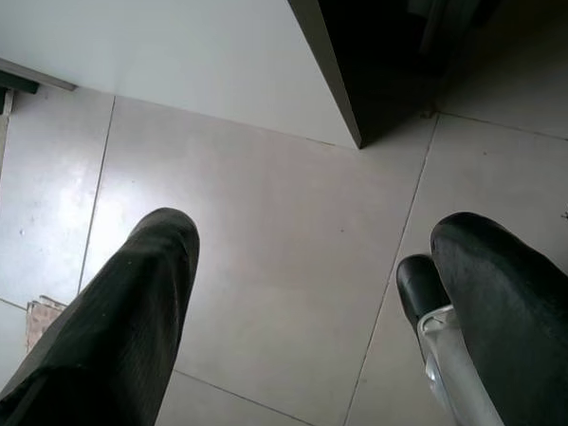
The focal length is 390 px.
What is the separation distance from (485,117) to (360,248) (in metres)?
0.287

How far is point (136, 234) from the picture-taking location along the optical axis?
85 mm

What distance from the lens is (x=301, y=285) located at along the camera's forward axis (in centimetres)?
68.9

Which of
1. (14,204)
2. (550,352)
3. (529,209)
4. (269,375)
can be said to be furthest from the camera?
(14,204)

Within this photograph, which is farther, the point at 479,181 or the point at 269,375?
the point at 269,375

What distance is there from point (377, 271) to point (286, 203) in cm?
19.7

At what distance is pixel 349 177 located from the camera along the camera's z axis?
652 mm

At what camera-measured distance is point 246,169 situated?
0.696 meters

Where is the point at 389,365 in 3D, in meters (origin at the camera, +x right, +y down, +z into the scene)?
(0.184, 0.267, 0.663)

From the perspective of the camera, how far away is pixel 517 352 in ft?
0.221

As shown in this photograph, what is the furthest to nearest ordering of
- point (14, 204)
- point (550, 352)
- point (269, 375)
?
point (14, 204), point (269, 375), point (550, 352)

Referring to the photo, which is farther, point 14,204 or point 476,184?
point 14,204

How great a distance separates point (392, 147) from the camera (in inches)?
24.82

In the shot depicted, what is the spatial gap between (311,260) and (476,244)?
605mm

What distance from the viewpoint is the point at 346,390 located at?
68.7 centimetres

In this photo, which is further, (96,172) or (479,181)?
(96,172)

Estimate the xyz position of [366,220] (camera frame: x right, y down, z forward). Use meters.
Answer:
(0.141, 0.013, 0.652)

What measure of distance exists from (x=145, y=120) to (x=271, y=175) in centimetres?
27.2

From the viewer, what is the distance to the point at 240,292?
720mm

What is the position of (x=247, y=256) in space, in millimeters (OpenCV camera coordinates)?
(-67, 80, 710)

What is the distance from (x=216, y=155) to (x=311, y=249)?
0.795 ft

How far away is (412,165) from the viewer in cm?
62.6

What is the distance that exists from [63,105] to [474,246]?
2.930 feet
